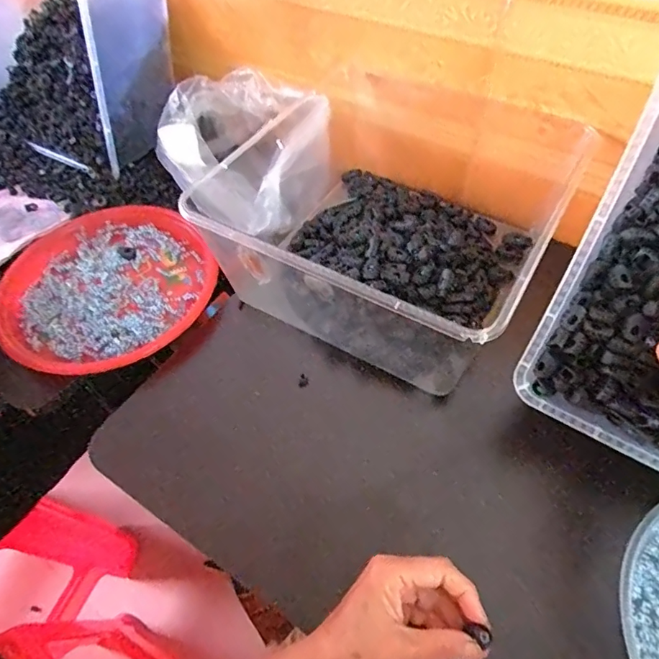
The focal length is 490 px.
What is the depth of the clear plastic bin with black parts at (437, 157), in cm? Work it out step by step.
Edge pixels: (201, 180), (506, 330)
Real size: about 36.2 cm
Apparent size = sqrt((506 - 201)^2 + (330 - 180)^2) = 340 px
Distance from the camera = focal length * real size / apparent size = 490 * 36.2 / 340 = 52.2 cm
